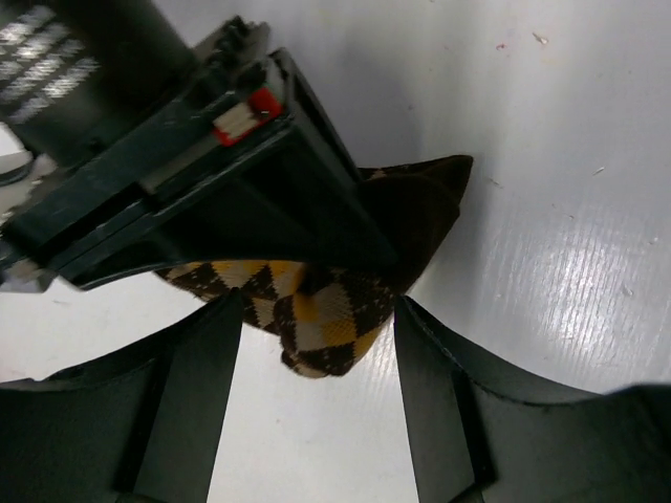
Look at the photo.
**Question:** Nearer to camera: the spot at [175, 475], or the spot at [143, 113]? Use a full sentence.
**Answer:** Weighing the spot at [175, 475] against the spot at [143, 113] for camera distance, the nearer is the spot at [175, 475].

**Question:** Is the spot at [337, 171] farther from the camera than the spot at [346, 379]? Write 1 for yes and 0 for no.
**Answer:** 0

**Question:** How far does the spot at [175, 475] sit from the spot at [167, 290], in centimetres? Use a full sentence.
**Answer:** As the crow flies, the spot at [167, 290] to the spot at [175, 475] is 17.9 centimeters.

